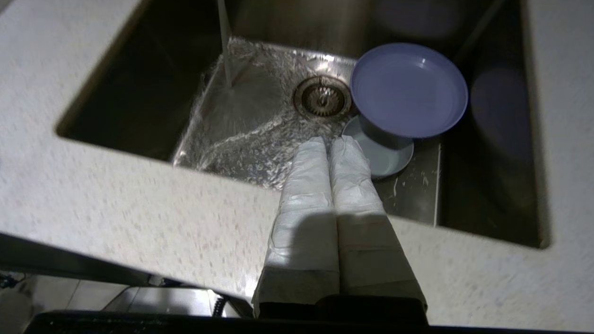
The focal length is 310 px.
Prompt: Report the depth value at the surface at (214, 278). Give it in mm. A rough figure will do. Spell it out.
Response: two hundred fifty-six millimetres

Prompt: Report the depth value at the surface at (282, 83). Give it in mm. A rough figure will do. Spell it out.
Response: six hundred six millimetres

Prompt: Report the depth value at the surface at (224, 247). Give it in mm. A rough figure will do. Spell it out.
Response: two hundred sixty-six millimetres

Prompt: Report the depth value at the surface at (49, 81). Give it in mm. A rough figure will do. Spell it out.
Response: three hundred forty-eight millimetres

Prompt: Report the depth value at the surface at (385, 12). Give it in mm. A rough figure will do. Spell it out.
Response: five hundred thirty-two millimetres

Prompt: Report the depth value at the surface at (338, 124). Give it in mm. A rough figure will do. Spell it out.
Response: five hundred seventy millimetres

Prompt: Could you estimate how far the surface at (581, 42) is from the camera? Give it in mm. A rough figure will do. Spell it out.
Response: three hundred sixty-four millimetres

Prompt: distance the surface at (214, 278) and the surface at (224, 247)
Give it in mm. A rough figure will do. Spell it out.
Response: twenty-seven millimetres

